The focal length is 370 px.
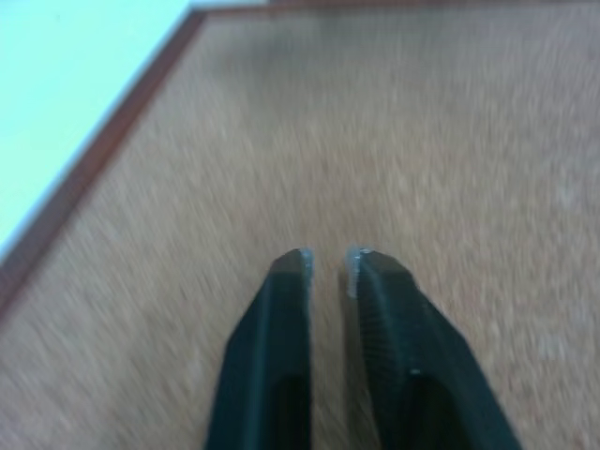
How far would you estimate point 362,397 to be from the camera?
8.6 centimetres

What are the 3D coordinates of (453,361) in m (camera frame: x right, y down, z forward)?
(0.026, 0.023, 0.063)

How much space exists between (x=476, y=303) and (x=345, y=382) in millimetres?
43

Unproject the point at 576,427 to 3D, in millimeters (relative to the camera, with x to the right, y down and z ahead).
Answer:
(61, 44, 80)

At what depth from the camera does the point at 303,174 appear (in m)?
0.14

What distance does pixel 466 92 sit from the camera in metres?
0.15

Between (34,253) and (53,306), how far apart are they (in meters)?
0.03

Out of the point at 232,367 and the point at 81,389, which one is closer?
the point at 232,367

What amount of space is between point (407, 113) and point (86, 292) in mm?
136

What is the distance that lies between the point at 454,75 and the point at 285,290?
13.9 centimetres

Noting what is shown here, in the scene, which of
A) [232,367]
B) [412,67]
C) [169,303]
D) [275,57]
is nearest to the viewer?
[232,367]

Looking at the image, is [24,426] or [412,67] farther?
[412,67]

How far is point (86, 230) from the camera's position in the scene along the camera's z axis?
135 mm

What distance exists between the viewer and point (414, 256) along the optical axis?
0.11 meters

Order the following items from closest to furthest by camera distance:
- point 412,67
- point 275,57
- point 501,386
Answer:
point 501,386
point 412,67
point 275,57

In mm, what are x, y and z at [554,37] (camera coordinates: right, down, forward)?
(118, -89, 169)

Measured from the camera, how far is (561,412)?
83mm

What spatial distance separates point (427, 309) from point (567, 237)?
6.7 cm

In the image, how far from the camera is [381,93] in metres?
0.16

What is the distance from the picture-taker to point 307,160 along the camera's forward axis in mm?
142

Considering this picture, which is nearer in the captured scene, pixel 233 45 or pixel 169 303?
pixel 169 303

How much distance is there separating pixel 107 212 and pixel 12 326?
48mm

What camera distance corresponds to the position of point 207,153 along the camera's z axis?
0.501 ft
